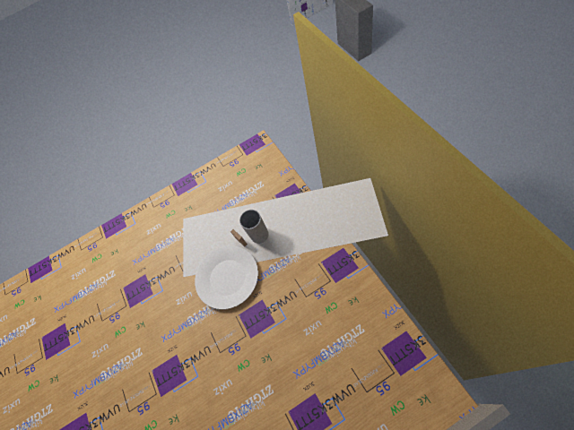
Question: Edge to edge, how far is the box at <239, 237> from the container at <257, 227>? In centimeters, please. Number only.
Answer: 1.7

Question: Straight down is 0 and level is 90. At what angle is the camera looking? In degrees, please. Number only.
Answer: 29

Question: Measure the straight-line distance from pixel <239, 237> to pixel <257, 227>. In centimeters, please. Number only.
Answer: 8.3

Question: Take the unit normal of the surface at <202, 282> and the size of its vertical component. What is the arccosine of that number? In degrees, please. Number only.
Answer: 18

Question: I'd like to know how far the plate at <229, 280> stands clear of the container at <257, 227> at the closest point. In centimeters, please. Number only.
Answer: 3.9

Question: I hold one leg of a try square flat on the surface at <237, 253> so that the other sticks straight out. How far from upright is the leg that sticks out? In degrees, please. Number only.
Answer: 18

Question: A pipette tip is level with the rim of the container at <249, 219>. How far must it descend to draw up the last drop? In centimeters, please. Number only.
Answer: 11.5

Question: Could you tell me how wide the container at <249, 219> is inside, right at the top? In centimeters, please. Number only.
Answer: 6.3

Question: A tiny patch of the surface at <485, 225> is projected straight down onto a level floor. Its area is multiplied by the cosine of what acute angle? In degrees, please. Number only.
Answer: 90

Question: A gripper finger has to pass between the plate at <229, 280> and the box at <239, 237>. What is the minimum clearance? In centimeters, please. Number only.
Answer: 1.0

